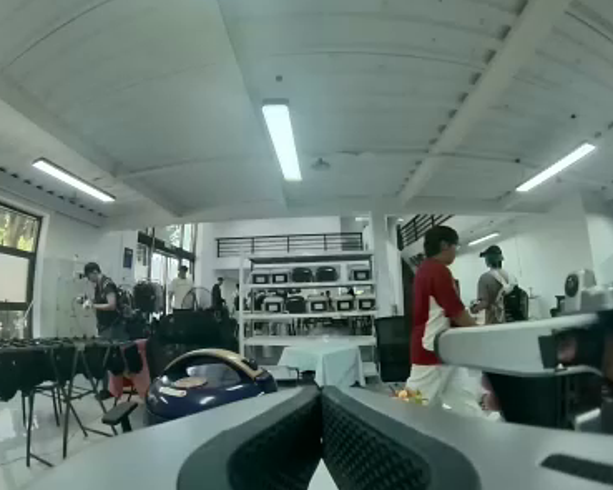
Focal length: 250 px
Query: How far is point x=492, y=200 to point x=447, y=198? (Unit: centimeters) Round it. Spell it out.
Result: ninety-one centimetres
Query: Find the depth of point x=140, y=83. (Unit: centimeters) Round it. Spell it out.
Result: one hundred sixty-six centimetres
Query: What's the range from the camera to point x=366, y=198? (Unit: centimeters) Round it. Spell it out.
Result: four hundred five centimetres
